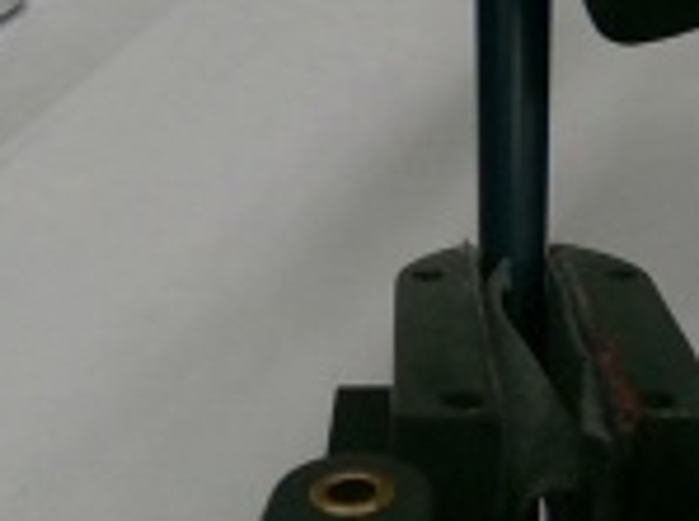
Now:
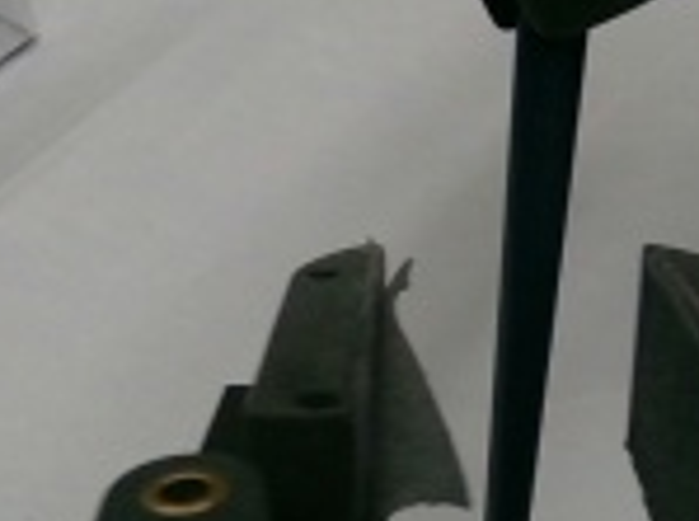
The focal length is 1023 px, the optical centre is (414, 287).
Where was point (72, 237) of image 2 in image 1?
[65, 206]
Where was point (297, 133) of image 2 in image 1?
[294, 102]
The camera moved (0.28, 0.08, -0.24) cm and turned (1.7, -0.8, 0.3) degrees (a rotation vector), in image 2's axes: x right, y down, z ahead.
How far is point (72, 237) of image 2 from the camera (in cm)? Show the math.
Match in image 1: (65, 206)
Lens distortion: small
Without the rotation = (65, 206) rotated by (-1.7, 0.8, -0.3) degrees = (81, 239)
Parallax in x = 81 − 72 = 9 px, too small to triangulate
Depth by eye ≈ 25.7 cm
